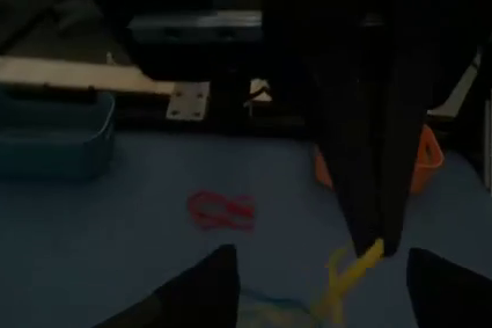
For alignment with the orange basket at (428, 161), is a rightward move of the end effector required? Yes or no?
yes
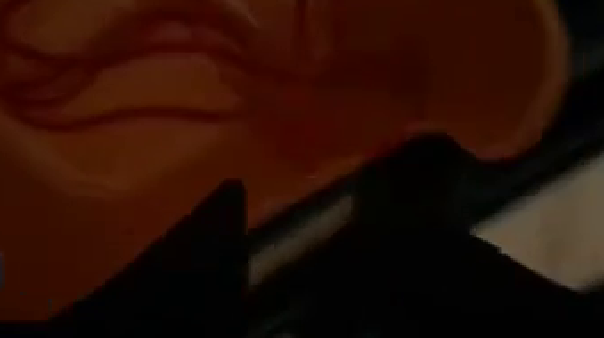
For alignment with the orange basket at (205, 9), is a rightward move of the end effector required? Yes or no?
no
